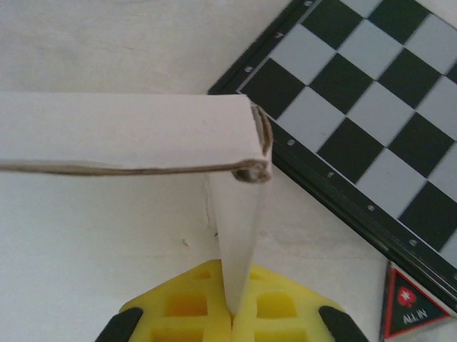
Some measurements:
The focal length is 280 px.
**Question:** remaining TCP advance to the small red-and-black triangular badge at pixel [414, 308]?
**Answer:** Looks like 3.7 in.

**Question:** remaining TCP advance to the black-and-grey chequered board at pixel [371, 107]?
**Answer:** Looks like 6.2 in.

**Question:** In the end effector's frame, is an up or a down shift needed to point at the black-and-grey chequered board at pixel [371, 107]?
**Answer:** Move up.

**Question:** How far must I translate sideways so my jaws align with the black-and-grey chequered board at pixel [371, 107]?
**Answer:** Close to 4.6 in right.

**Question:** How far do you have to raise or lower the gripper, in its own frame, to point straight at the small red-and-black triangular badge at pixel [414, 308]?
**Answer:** You'd move 5.3 in down.

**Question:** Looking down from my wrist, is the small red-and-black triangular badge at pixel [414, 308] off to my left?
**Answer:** nope

